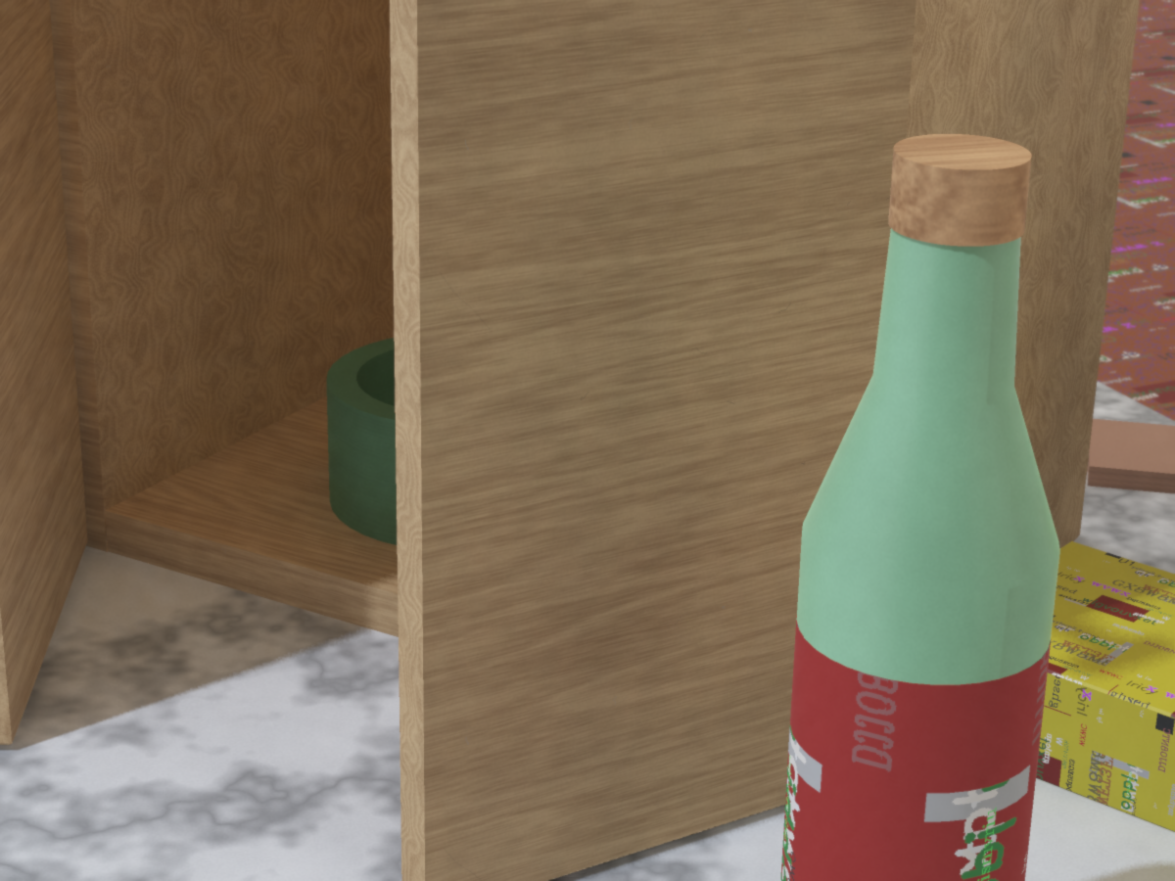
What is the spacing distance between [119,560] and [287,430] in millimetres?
103

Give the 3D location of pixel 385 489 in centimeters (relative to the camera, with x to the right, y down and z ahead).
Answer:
(-7.1, 1.7, 80.8)

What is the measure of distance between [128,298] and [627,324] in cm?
29.1

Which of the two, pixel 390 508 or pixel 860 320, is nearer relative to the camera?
pixel 860 320

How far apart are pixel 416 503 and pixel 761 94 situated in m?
0.137

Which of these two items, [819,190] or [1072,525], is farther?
[1072,525]

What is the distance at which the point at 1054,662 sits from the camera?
2.282 ft

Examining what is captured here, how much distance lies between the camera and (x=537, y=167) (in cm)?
56.2

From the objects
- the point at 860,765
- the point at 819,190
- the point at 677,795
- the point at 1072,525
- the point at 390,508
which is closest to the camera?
the point at 860,765

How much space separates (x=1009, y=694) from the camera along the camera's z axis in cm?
52.5

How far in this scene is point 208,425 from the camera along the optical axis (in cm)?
88.1

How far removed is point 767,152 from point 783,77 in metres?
0.020

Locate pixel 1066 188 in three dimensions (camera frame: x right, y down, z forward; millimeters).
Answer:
(161, -84, 768)

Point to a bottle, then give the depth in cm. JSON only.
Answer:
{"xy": [928, 559], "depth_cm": 51.0}

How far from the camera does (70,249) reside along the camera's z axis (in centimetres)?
80.3

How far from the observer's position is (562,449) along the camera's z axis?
1.952ft

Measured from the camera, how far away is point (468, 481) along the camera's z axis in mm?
583

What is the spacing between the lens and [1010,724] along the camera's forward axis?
0.529m
